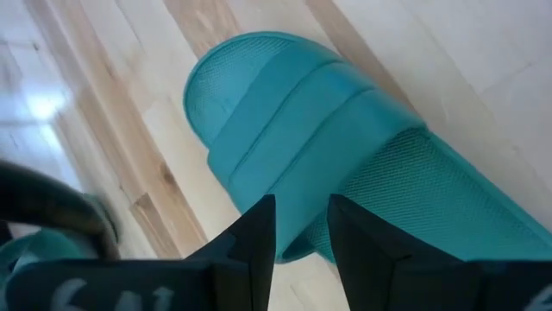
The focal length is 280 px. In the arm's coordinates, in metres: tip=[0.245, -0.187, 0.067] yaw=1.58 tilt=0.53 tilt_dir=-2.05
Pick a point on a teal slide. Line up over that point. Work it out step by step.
Teal slide: at (309, 136)
Where the gripper would land: (317, 198)
Gap right in the image: about -0.006 m
Gap up in the image: about 0.026 m
Image right, in the arm's axes = (cos(yaw), sin(yaw)) = (cos(1.58), sin(1.58)) = (-0.009, 1.000)
Image up, in the arm's axes = (-sin(yaw), cos(yaw)) = (-1.000, -0.009)
Move = gap right * image right + gap up * image up = -0.006 * (-0.009, 1.000) + 0.026 * (-1.000, -0.009) = (-0.026, -0.006) m
Target = tip + move = (0.245, -0.187) + (-0.026, -0.006) = (0.219, -0.193) m
Distance to move = sqrt((-0.026)^2 + (-0.006)^2) = 0.027 m
Lined up before the move (within 0.02 m)? 0.027 >= 0.02, so no
